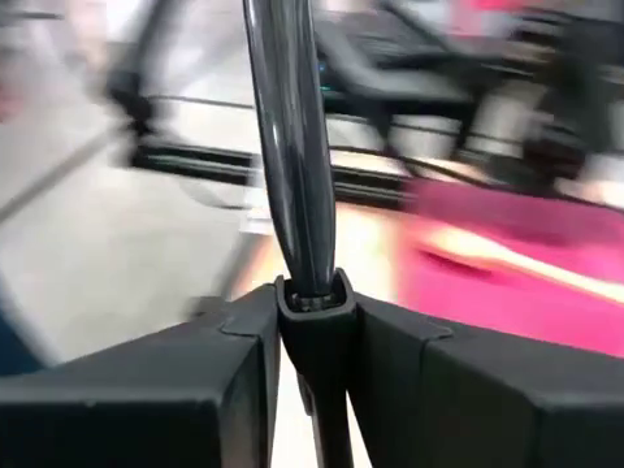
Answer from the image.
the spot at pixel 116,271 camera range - 167.7 centimetres.
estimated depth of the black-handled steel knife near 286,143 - 8.8 centimetres.
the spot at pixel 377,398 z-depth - 8.3 centimetres.
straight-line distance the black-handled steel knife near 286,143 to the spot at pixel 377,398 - 5.4 centimetres.
